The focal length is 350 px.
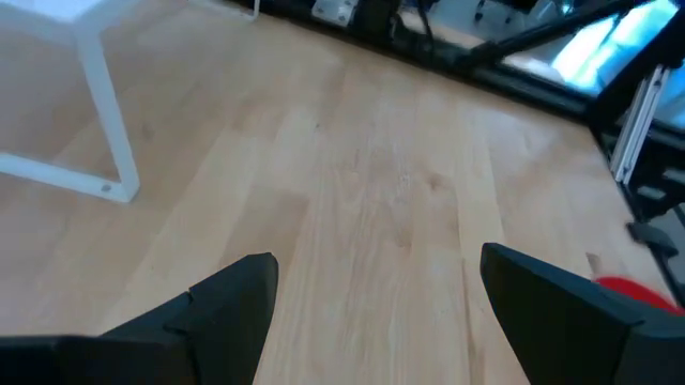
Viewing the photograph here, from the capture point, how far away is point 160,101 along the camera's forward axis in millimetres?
316

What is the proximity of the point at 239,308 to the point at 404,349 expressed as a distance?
189 millimetres

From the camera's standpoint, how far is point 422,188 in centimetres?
33.9

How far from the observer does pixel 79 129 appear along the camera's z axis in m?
0.272

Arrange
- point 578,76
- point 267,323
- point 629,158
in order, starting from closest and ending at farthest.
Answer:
point 267,323 → point 629,158 → point 578,76

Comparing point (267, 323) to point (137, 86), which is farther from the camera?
point (137, 86)

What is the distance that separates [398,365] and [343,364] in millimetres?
38

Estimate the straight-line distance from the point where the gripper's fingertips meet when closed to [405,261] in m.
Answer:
0.179

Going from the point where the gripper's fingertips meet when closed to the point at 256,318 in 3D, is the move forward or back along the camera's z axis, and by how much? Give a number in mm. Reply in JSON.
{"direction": "back", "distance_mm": 22}

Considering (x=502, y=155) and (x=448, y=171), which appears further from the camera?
(x=502, y=155)

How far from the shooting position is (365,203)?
30.8 cm

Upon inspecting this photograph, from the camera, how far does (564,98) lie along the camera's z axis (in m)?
0.522

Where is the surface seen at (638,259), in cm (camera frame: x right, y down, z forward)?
(31.0, 6.7, 36.3)

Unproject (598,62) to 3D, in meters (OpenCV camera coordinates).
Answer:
(0.406, -0.214, 0.549)

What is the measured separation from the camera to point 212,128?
0.312 m

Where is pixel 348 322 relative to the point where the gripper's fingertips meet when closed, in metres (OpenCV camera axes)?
(-0.008, 0.067, 0.127)

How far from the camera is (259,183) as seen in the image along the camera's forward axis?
0.289 meters

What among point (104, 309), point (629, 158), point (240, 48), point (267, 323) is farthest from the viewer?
point (629, 158)

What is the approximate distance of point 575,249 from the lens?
0.345 meters

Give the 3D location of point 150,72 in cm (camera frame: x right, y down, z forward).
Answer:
(-19.0, -12.1, 33.4)

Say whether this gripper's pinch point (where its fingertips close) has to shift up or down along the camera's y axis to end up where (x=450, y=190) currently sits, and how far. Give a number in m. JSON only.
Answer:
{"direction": "up", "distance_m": 0.024}

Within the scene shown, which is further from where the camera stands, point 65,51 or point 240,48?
point 240,48

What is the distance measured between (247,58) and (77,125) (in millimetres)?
186

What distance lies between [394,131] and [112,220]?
274 mm

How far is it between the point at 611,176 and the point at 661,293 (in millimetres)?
170

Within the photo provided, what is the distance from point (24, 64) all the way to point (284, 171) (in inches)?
9.56

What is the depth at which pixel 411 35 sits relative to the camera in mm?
490
